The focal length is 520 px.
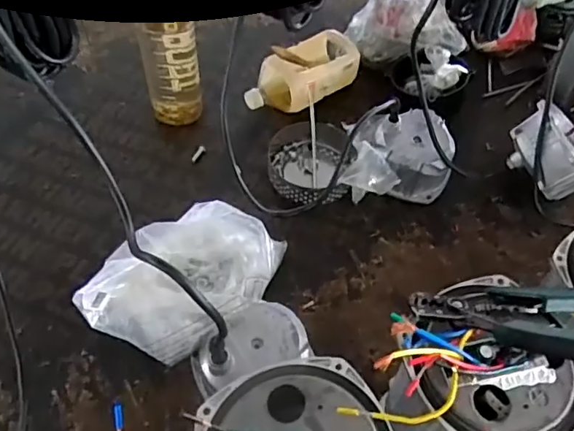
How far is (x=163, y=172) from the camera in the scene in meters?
0.81

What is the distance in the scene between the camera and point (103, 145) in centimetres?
84.1

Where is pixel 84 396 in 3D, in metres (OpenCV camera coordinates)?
(-0.228, 0.204, 0.602)

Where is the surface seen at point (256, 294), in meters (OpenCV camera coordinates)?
(-0.033, 0.086, 0.574)

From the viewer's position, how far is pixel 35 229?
737mm

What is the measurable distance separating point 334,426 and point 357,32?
745 millimetres

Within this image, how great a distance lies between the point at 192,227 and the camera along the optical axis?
636 mm

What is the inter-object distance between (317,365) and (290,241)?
0.36 meters

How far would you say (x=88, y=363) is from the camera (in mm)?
628

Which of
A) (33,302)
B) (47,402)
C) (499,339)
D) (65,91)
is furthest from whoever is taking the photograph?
(65,91)

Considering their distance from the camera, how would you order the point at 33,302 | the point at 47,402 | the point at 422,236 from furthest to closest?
the point at 422,236 > the point at 33,302 > the point at 47,402

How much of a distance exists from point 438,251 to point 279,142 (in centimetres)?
30.2

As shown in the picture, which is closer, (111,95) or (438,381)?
(438,381)

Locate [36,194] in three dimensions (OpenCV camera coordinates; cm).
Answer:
(-36.2, -3.0, 77.3)

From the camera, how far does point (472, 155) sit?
2.837 feet

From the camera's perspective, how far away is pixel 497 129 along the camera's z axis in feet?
2.92

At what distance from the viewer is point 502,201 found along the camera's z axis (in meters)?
0.80

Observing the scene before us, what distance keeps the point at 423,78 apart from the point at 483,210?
245 millimetres

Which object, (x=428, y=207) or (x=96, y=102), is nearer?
(x=428, y=207)

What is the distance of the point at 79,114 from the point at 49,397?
48.2 centimetres

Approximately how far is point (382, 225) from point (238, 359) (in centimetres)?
31.5

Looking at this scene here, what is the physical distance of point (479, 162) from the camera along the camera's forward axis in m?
0.85

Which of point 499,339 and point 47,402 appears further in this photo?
point 47,402
